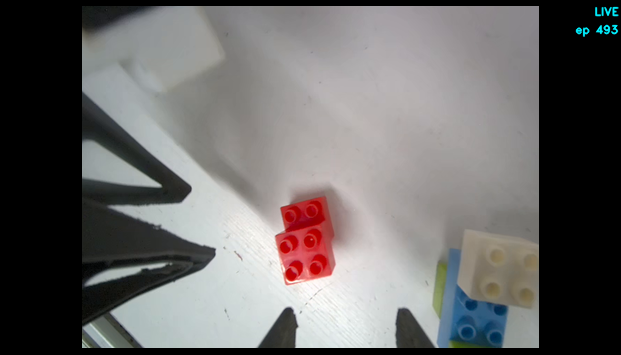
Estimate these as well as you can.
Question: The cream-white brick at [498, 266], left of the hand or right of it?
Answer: right

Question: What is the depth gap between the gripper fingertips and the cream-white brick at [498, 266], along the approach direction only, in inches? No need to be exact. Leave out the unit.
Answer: 1

